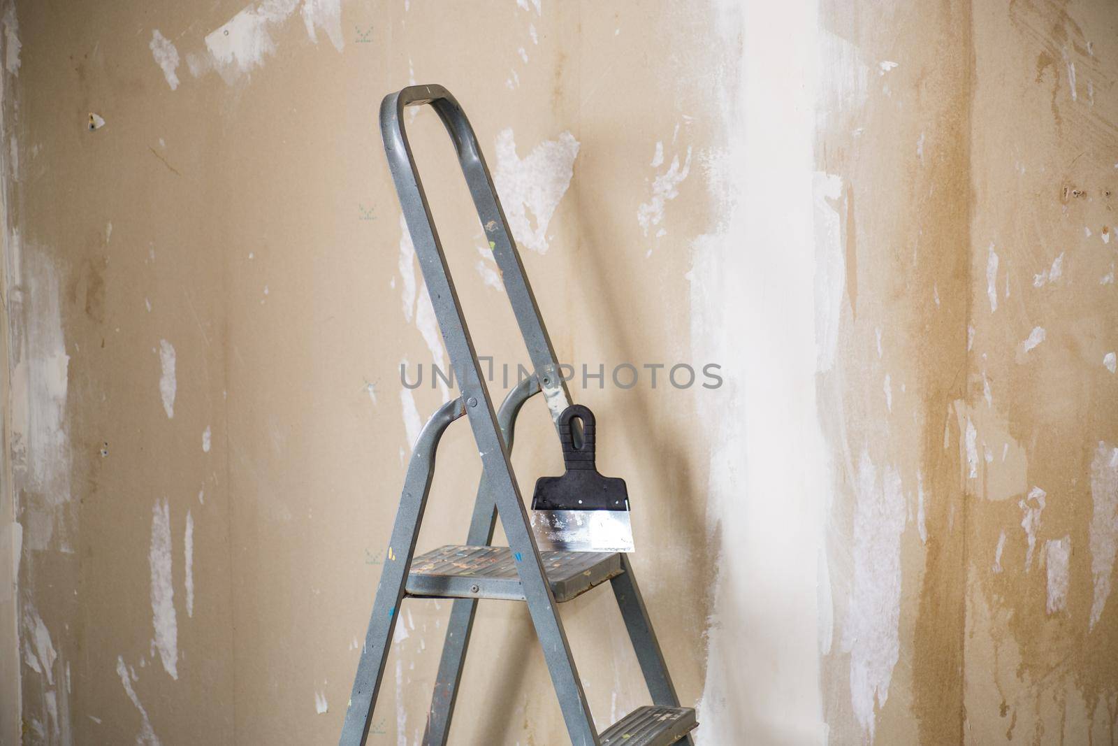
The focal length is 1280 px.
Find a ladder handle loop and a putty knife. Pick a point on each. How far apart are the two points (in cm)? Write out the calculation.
Ladder handle loop: at (484, 216), depth ~ 188.0 cm
Putty knife: at (581, 498), depth ~ 183.3 cm
Offset across the image ~ 43.3 cm
Depth offset = 188.0 - 183.3 = 4.7 cm
Total distance = sqrt(offset across the image**2 + depth offset**2) = sqrt(43.3**2 + 4.7**2) = 43.6 cm
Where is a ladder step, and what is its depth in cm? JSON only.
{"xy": [502, 572], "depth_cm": 178.5}
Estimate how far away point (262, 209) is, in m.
2.225
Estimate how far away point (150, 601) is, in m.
2.365
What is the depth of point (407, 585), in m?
1.777
